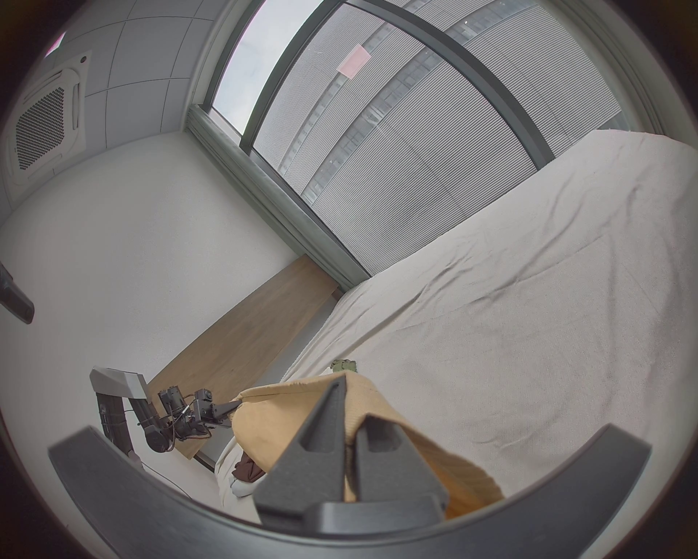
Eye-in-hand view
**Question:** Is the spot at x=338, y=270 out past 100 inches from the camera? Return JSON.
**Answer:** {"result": false}

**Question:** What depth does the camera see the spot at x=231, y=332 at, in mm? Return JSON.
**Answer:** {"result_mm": 930}

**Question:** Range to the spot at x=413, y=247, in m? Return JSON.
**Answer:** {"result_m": 1.221}

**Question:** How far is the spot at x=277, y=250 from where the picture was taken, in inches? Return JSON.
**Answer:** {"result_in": 57.5}

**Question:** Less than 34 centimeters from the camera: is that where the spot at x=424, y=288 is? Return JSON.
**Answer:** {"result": false}

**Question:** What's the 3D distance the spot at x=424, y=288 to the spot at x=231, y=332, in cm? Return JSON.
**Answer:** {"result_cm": 100.3}

